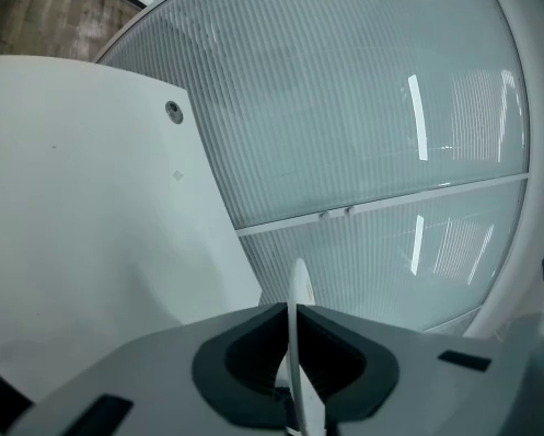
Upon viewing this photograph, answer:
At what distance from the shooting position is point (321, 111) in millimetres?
470

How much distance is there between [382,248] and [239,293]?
24.14 inches

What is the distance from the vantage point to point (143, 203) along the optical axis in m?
0.27

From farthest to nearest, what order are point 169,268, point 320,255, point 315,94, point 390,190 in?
point 320,255 > point 390,190 > point 315,94 > point 169,268

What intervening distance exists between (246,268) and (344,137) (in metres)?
0.58

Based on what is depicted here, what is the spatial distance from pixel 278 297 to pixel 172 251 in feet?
2.10

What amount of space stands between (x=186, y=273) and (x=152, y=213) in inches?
5.69

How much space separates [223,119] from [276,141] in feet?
0.66

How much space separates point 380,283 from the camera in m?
0.69

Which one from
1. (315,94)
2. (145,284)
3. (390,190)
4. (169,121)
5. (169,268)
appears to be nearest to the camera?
(145,284)

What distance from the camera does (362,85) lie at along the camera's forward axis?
408mm

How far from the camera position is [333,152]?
518 millimetres

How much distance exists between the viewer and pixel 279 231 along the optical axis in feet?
2.16

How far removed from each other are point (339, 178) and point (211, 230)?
17.91 inches

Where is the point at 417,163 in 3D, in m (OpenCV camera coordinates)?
(0.533, -0.212, 0.466)

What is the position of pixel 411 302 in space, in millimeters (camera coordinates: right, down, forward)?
(814, 503, 706)

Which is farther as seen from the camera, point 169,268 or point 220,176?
point 220,176

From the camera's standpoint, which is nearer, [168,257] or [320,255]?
[168,257]

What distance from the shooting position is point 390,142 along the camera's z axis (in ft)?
1.52

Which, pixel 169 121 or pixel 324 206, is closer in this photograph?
pixel 169 121

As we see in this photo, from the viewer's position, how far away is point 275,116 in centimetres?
50.2

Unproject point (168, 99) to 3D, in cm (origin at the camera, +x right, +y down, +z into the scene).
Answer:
(-27.0, -30.1, 34.3)

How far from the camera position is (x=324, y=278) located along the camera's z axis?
719 millimetres
